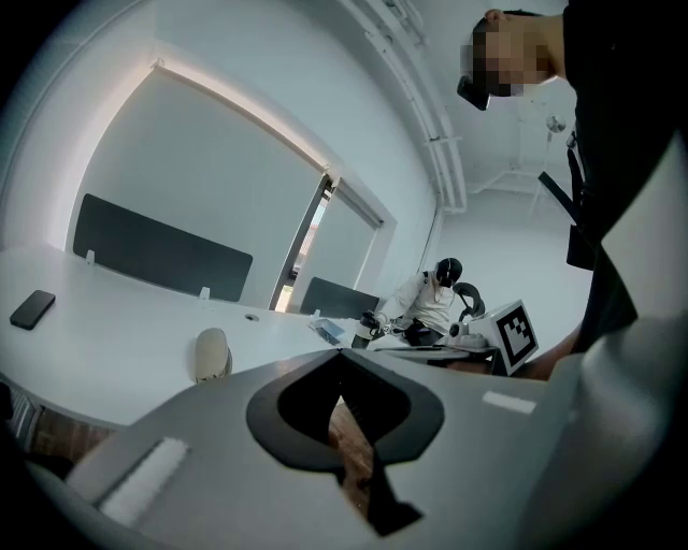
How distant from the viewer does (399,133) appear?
1.272 m

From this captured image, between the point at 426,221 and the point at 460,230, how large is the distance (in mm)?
739

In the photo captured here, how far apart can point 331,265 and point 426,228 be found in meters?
1.652

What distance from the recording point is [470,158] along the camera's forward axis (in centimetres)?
174.1

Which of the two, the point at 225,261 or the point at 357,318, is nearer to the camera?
the point at 225,261

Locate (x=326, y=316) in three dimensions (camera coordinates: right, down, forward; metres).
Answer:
(-0.096, 0.300, 1.080)

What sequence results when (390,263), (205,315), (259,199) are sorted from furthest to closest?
(390,263) → (259,199) → (205,315)

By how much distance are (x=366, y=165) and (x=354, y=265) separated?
88.3cm

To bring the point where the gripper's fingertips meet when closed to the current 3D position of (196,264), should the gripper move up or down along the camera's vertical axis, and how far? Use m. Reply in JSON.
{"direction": "up", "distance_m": 0.085}

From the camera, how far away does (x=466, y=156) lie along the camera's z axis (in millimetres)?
1750

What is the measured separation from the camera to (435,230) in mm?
2327

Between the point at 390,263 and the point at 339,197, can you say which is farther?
the point at 390,263

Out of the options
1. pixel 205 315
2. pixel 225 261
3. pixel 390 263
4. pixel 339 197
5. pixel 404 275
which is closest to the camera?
pixel 205 315

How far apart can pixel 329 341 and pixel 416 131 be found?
2180 mm

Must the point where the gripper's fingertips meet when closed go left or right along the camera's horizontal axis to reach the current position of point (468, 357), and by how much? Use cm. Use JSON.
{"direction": "right", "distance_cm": 11.8}

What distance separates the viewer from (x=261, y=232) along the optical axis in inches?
33.95

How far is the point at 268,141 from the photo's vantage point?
722mm

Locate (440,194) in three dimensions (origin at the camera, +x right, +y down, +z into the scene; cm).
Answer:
(156.1, -121.9, 215.4)

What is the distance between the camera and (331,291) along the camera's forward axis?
3.440 feet

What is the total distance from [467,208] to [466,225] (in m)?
0.317

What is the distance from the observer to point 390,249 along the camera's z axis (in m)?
1.565

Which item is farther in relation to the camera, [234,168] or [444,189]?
[444,189]

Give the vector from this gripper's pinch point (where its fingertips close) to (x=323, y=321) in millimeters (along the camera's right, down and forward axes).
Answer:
(-108, 230, 793)

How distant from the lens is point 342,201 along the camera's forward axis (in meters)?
1.268

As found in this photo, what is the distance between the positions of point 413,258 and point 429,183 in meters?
1.123

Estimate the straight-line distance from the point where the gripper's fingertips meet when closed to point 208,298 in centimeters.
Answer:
75.1

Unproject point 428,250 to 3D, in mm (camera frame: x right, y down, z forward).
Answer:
(1347, -335, 2287)
